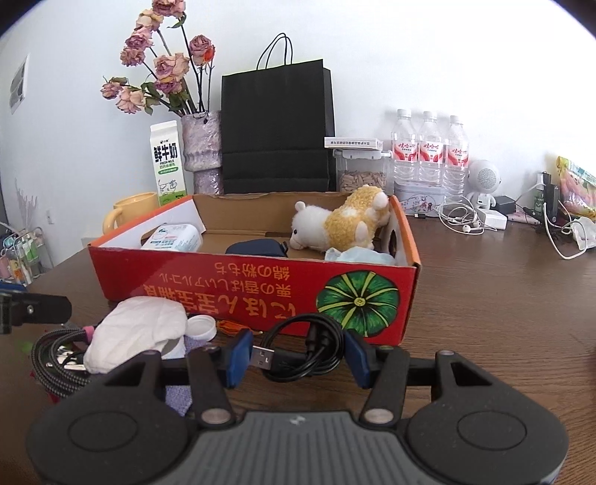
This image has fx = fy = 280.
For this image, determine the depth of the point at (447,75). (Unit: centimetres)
46.4 cm
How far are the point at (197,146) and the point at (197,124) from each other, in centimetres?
5.7 cm
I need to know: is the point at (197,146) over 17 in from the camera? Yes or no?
yes
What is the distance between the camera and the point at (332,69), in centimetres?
53.7 cm
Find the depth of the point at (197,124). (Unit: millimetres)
563 mm
